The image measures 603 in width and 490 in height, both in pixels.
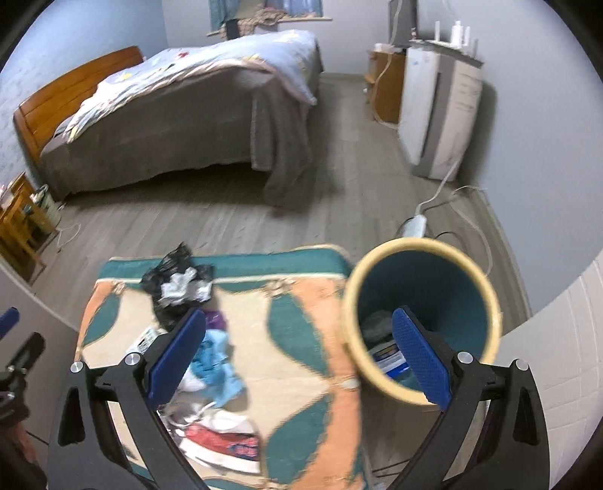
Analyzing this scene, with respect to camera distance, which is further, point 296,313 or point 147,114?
point 147,114

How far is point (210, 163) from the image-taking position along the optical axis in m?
0.765

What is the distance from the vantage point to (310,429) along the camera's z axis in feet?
0.698

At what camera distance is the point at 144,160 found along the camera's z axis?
78.7 centimetres

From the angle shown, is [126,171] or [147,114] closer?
[147,114]

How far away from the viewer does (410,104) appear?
0.820 m

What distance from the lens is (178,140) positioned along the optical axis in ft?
2.315

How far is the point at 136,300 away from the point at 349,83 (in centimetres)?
276.7

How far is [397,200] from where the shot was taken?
2.634ft

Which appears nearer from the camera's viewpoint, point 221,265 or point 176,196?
point 221,265

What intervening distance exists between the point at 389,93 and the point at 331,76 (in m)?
1.738

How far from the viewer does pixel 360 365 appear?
0.239 m

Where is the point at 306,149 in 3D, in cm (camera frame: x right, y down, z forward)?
(3.0, -36.2, 81.5)

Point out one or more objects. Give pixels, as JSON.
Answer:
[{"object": "small wooden shelf", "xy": [18, 225]}]

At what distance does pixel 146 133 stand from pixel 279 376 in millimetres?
951

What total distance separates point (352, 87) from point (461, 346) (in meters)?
2.489

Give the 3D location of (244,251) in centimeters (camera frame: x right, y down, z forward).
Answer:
(-16.4, 1.4, 69.5)

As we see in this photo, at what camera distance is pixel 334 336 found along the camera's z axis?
0.946 feet
